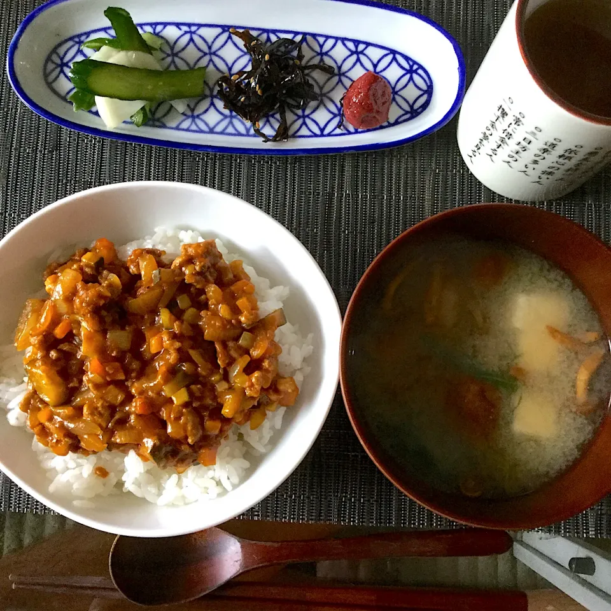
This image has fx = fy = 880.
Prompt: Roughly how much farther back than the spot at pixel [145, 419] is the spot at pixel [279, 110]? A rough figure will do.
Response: 2in

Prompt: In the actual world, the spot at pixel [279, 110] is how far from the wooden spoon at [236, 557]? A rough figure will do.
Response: 8in

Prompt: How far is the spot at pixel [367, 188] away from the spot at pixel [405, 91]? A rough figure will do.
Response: 2in

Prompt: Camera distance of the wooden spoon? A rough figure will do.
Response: 16in

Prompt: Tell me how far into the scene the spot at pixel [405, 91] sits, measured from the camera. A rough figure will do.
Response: 15in

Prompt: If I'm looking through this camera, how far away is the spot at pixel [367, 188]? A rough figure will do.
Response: 15in

